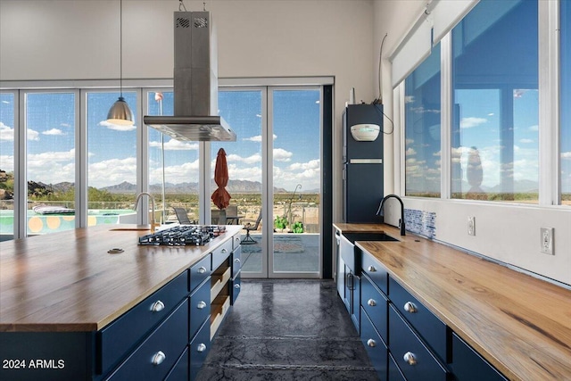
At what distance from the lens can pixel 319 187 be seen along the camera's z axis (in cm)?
436

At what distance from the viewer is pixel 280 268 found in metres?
4.41

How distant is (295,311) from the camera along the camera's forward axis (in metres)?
3.15

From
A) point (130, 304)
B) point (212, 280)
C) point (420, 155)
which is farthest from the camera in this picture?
point (420, 155)

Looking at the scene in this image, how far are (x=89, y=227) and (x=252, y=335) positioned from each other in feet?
6.28

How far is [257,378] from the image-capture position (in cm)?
208

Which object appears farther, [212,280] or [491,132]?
[212,280]

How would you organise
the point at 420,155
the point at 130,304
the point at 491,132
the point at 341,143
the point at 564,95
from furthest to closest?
the point at 341,143, the point at 420,155, the point at 491,132, the point at 564,95, the point at 130,304

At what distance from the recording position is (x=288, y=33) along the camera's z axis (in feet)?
13.7

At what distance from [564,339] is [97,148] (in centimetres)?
514

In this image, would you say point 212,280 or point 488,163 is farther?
point 212,280

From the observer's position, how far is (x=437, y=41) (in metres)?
2.51

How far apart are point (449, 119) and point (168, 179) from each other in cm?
362

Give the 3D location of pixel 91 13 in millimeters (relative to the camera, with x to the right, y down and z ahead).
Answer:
(-2702, -2459, 4316)

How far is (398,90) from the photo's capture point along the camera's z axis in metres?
3.69

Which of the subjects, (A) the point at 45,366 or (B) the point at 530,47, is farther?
(B) the point at 530,47

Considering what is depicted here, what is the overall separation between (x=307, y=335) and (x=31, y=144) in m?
4.74

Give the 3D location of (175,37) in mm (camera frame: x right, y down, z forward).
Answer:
(-965, -1336, 2715)

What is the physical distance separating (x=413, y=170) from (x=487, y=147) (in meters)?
1.32

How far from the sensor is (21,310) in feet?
3.13

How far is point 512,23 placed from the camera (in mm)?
1718

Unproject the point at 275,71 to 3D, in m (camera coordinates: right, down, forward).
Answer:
(-0.14, -1.61, 4.20)

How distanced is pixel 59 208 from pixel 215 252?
3619 mm
